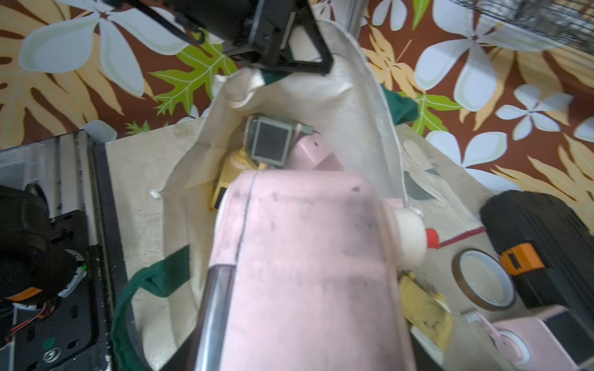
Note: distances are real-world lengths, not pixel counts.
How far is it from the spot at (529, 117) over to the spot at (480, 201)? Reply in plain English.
Just about 17.4 cm.

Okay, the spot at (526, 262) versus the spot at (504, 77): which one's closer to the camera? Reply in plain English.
The spot at (526, 262) is closer.

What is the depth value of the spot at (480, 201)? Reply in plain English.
Its depth is about 46.3 cm.

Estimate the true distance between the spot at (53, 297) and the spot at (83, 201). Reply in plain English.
15.8 cm or so.

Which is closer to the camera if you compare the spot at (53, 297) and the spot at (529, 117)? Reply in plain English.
The spot at (53, 297) is nearer.

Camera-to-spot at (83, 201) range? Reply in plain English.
It's 35.8 cm away.

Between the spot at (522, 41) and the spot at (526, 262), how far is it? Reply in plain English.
Straight line: 36.7 cm.

